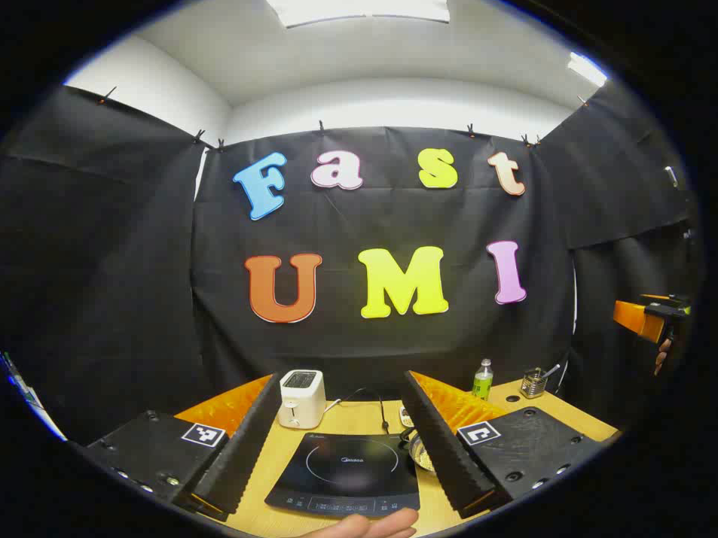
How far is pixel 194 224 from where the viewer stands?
861mm

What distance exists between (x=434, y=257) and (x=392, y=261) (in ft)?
0.517

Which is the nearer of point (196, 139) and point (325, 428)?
point (325, 428)

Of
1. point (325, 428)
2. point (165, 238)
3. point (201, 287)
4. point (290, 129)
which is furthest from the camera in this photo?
point (290, 129)

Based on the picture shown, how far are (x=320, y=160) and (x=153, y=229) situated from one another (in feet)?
2.512

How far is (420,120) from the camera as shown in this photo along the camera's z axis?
99.6 centimetres

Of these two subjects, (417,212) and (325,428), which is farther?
(417,212)

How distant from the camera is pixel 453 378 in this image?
2.613 ft

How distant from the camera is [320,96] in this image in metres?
1.078

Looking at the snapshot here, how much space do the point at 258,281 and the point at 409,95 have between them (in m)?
1.416

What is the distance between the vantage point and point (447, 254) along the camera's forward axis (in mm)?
860

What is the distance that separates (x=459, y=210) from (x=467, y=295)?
378 millimetres

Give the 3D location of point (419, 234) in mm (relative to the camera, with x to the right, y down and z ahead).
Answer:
(230, -149, 887)

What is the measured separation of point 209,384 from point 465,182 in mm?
1458

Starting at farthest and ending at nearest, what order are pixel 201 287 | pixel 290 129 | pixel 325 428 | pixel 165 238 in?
pixel 290 129, pixel 201 287, pixel 165 238, pixel 325 428

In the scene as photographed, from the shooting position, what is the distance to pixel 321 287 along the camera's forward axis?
2.828ft

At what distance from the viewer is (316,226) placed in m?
0.901

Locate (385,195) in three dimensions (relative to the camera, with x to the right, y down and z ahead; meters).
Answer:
(0.108, -0.335, 0.920)

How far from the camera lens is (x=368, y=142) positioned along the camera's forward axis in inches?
37.69

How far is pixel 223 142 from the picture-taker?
98.9 cm

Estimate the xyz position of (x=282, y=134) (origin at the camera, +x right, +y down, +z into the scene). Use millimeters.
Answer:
(-369, -775, 991)

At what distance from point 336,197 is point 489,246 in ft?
2.094

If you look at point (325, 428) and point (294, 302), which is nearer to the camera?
point (325, 428)
